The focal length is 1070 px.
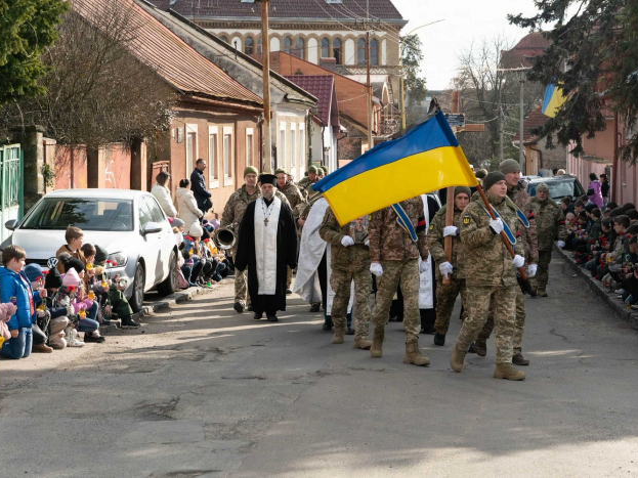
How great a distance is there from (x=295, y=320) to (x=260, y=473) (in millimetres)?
7220

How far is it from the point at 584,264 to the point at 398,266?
11.7 meters

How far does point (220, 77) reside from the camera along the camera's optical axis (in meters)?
35.2

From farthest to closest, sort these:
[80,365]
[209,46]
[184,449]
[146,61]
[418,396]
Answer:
[209,46] > [146,61] > [80,365] > [418,396] > [184,449]

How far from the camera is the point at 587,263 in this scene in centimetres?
1910

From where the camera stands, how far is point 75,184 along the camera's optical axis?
19.6 metres

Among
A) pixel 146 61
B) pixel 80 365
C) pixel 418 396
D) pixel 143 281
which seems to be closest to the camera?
pixel 418 396

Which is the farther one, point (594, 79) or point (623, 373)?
point (594, 79)

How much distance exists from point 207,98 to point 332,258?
17.3m

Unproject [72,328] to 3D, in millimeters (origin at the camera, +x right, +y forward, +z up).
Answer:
(-2592, 11282, -936)

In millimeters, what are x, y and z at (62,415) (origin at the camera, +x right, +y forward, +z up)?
(-1877, 7876, -1291)

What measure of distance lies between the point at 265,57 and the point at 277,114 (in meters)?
15.7

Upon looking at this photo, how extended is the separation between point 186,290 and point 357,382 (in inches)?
321

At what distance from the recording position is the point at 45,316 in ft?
35.5

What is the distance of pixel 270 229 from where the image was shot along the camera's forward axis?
45.4ft

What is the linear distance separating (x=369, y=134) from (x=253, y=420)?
117ft

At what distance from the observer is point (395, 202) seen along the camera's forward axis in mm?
9866

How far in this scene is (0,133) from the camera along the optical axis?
17846 millimetres

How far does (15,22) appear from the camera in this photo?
13221 millimetres

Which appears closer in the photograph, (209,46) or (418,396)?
(418,396)

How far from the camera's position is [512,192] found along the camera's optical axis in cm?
1384

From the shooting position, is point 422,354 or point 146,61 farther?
point 146,61

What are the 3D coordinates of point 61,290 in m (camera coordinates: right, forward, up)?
(-2.67, 11.16, -0.53)
